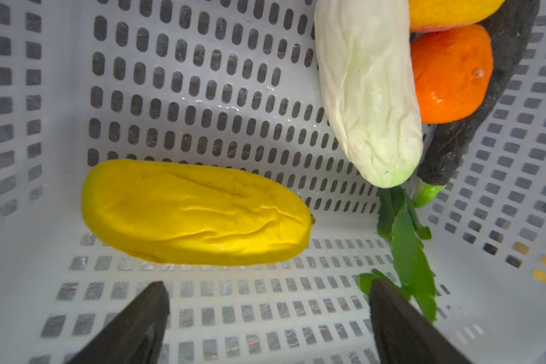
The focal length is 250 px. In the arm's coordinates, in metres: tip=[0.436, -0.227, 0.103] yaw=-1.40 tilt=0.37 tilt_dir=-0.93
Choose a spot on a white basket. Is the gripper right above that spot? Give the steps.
White basket: pixel (175, 55)
Where the gripper would land: (241, 248)
Gap right in the picture ≈ -0.022 m
Gap up in the picture ≈ 0.086 m
Picture right, in the arm's axes = (cos(yaw), sin(yaw)) = (cos(-1.40), sin(-1.40)) = (0.170, -0.985)
Picture up, in the arm's axes = (-sin(yaw), cos(yaw)) = (0.985, 0.170)
Move = gap right × picture right + gap up × picture up = -0.022 × (0.170, -0.985) + 0.086 × (0.985, 0.170) = (0.081, 0.036) m
Target = tip + move = (0.436, -0.227) + (0.081, 0.036) = (0.517, -0.191) m
Length of the move = √(0.081² + 0.036²) = 0.089 m
Lined up (within 0.02 m)? 0.089 ≥ 0.02, so no
